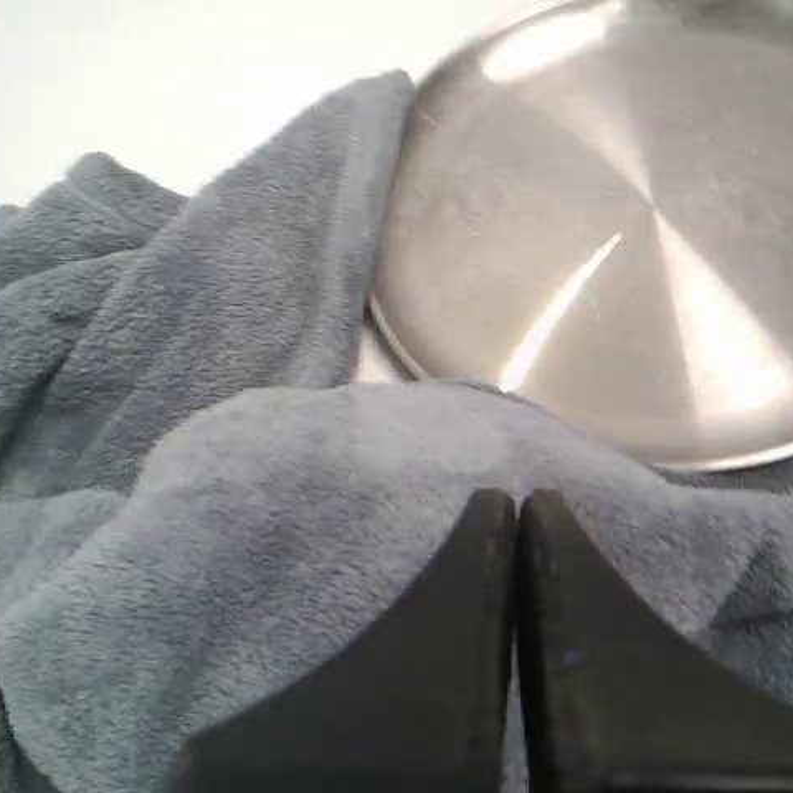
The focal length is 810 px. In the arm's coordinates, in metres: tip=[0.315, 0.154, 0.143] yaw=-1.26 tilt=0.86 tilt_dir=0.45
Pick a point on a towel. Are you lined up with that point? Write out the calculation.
Towel: pixel (228, 331)
Where the gripper would land if lowered straight down: (576, 705)
Error right in the image: about -0.131 m
Error up in the image: about 0.134 m
Image right, in the arm's axes = (cos(yaw), sin(yaw)) = (cos(-1.26), sin(-1.26)) = (0.306, -0.952)
Image up, in the arm's axes = (-sin(yaw), cos(yaw)) = (0.952, 0.306)
Move = error right * image right + error up * image up = -0.131 * (0.306, -0.952) + 0.134 * (0.952, 0.306) = (0.087, 0.166) m
Target = tip + move = (0.315, 0.154) + (0.087, 0.166) = (0.402, 0.320) m
Distance to move = sqrt(0.087^2 + 0.166^2) = 0.187 m
Lined up (within 0.02 m)? 0.187 >= 0.02, so no
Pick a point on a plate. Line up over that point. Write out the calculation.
Plate: pixel (689, 232)
Where the gripper would land if lowered straight down: (576, 705)
Error right in the image: about 0.054 m
Error up in the image: about 0.191 m
Image right, in the arm's axes = (cos(yaw), sin(yaw)) = (cos(-1.26), sin(-1.26)) = (0.306, -0.952)
Image up, in the arm's axes = (-sin(yaw), cos(yaw)) = (0.952, 0.306)
Move = error right * image right + error up * image up = 0.054 * (0.306, -0.952) + 0.191 * (0.952, 0.306) = (0.198, 0.007) m
Target = tip + move = (0.315, 0.154) + (0.198, 0.007) = (0.513, 0.161) m
Distance to move = sqrt(0.198^2 + 0.007^2) = 0.198 m
Already lined up (within 0.02 m)? 0.198 >= 0.02, so no
